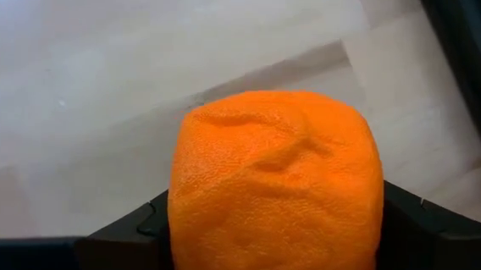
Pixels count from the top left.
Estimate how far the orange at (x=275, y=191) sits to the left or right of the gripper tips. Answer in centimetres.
left by 0.6 cm
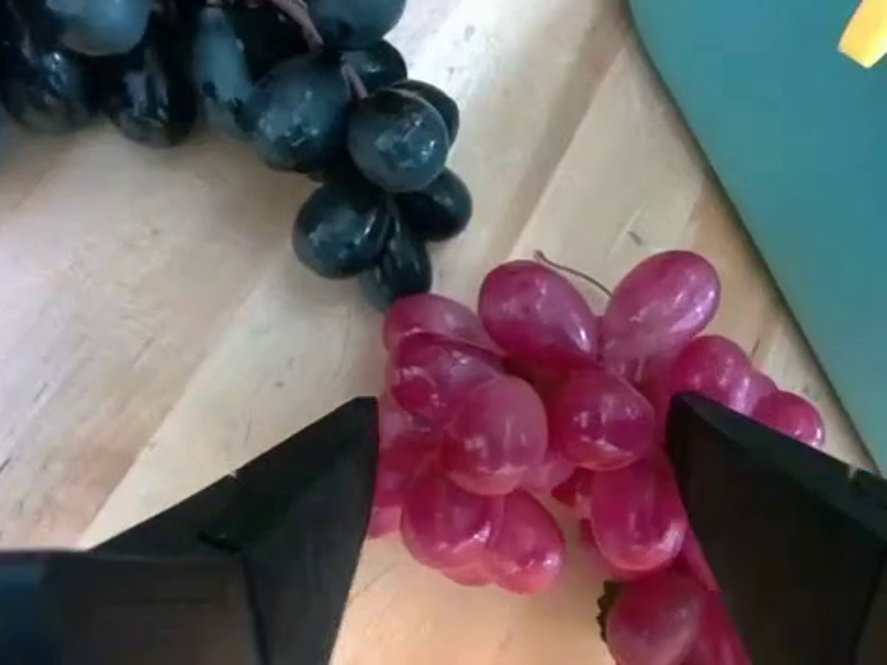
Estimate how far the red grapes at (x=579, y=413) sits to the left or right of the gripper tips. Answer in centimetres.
right by 0.5 cm
